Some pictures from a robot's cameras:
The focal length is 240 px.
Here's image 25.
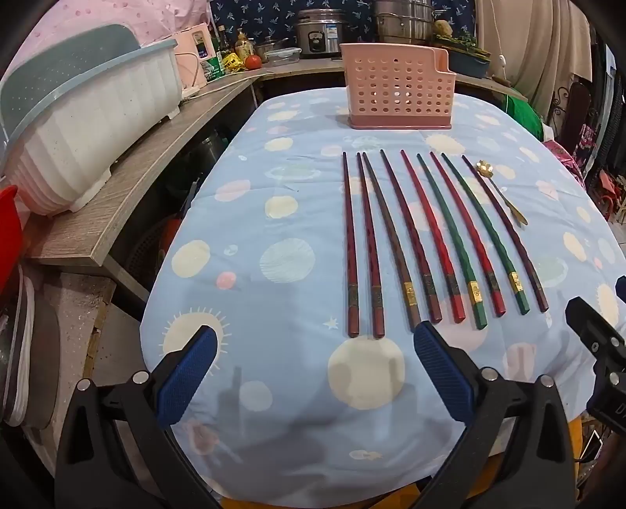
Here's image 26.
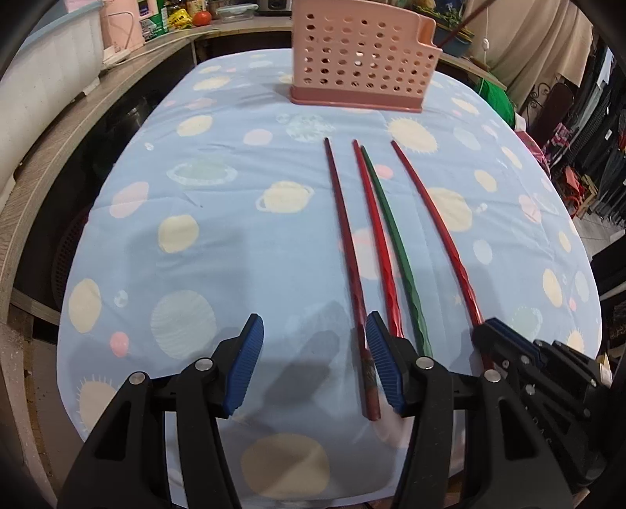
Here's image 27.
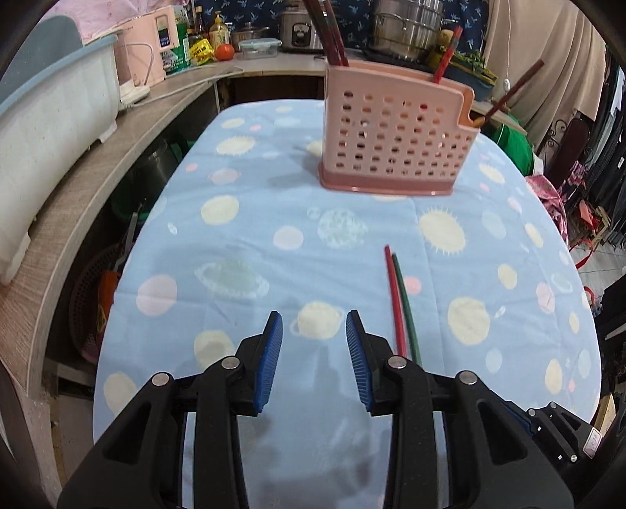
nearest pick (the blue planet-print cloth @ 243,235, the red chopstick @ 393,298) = red chopstick
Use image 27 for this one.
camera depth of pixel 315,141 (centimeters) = 34.6
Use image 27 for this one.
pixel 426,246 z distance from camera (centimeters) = 23.9
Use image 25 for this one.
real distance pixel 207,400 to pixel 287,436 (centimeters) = 6.5
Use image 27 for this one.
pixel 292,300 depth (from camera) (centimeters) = 20.1
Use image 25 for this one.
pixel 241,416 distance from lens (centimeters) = 13.4
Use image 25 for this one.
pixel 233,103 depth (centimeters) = 66.9
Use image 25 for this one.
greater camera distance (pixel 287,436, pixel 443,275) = pixel 443,275
